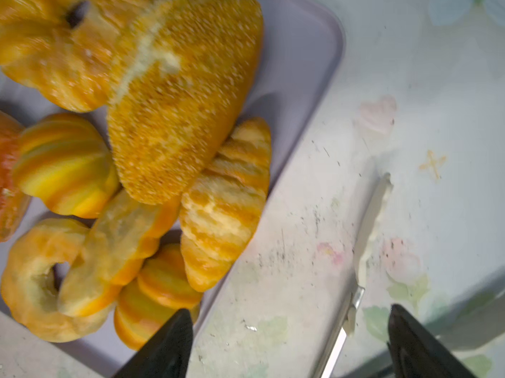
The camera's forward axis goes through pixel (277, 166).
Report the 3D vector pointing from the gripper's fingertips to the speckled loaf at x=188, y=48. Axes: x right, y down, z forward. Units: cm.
(-6.2, -13.1, 6.2)
